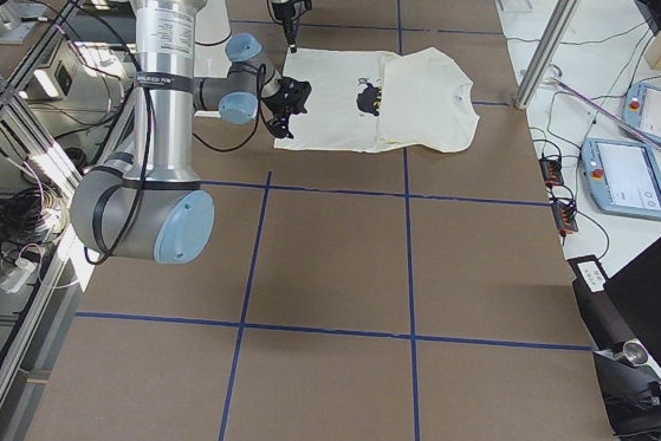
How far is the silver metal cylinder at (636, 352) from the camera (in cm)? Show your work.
Actual size: about 6.5 cm
Edges: (626, 342), (646, 362)
Size in the image = sqrt((646 - 626)^2 + (362 - 342)^2) = 28 px
Focal length: about 440 px
Depth = focal length * actual size / size in the image = 440 * 6.5 / 28 = 102.1 cm
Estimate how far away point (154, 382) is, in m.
0.95
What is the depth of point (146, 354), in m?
0.98
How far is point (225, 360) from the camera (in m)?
0.98
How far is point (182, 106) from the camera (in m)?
0.66
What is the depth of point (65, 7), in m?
1.84
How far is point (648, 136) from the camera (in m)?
1.46
